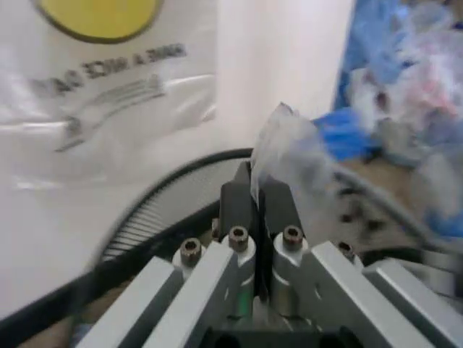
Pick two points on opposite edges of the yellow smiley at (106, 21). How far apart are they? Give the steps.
Real span ≈ 10.9 cm
Edge pixels: (51, 21), (151, 21)
Apparent span = 151 − 51 = 100 px
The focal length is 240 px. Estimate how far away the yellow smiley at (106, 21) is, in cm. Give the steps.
Depth = focal length × real span / apparent span = 240 × 10.9 / 100 = 26.2 cm
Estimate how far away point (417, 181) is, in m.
0.578
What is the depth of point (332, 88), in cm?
61.8
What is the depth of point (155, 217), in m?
0.440
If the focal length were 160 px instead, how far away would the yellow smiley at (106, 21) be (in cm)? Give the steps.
Depth = focal length × real span / apparent span = 160 × 10.9 / 100 = 17.4 cm
